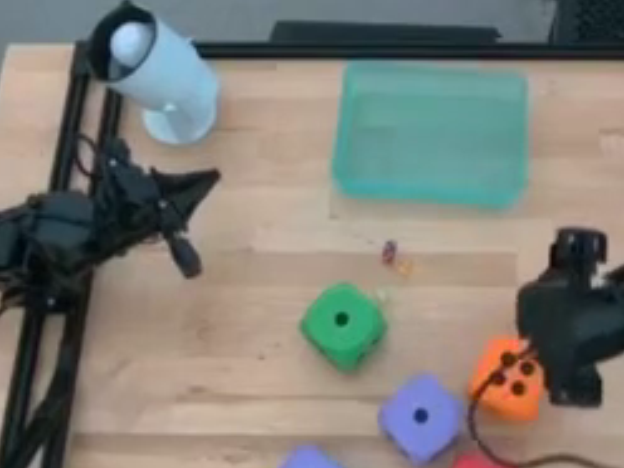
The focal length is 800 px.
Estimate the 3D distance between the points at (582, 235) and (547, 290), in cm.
8.8
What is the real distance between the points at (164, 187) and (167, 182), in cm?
0.7
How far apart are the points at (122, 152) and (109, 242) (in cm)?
10.7
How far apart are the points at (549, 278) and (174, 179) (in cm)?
44.1
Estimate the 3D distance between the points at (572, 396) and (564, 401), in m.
0.009
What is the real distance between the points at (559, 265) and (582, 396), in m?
0.13
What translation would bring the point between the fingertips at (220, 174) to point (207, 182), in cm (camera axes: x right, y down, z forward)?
-1.1, 0.9, -1.6
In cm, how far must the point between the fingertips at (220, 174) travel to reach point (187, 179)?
4.1
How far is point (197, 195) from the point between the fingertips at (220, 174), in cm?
4.2
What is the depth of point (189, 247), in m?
0.88
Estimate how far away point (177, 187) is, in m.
0.94
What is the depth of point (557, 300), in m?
0.77
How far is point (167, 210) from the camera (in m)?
0.91
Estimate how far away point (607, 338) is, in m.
0.67
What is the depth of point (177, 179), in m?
0.93
